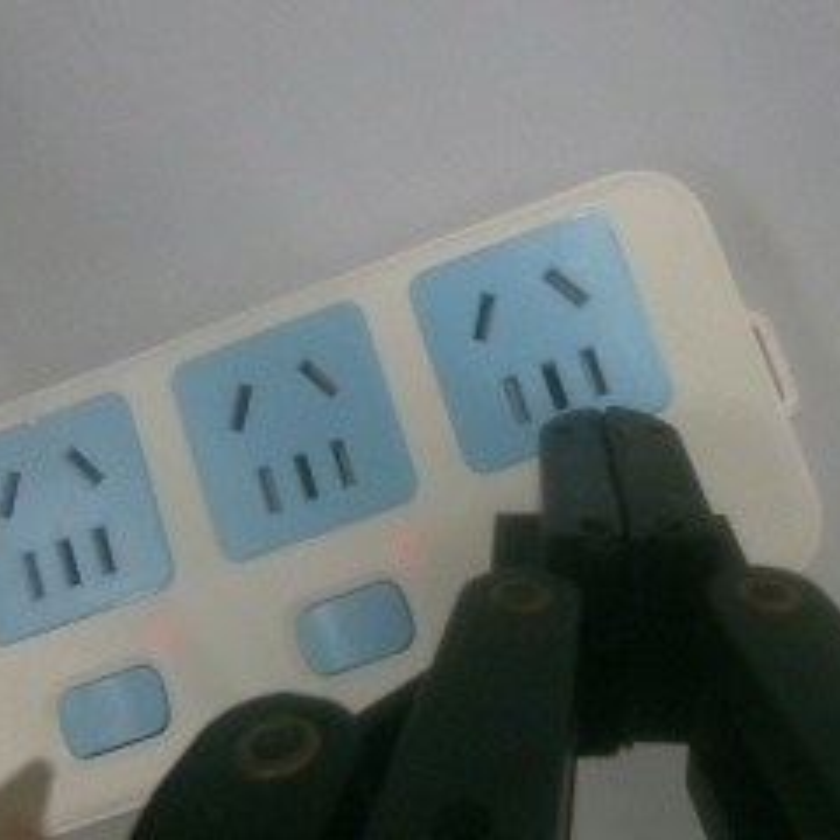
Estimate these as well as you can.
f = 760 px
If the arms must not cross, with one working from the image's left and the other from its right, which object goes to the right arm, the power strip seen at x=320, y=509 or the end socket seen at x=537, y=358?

The end socket.

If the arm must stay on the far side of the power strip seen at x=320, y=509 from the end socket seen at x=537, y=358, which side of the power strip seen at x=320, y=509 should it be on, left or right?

Left.

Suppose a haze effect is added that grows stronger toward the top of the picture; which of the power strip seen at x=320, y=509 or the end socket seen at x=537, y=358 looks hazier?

The end socket.

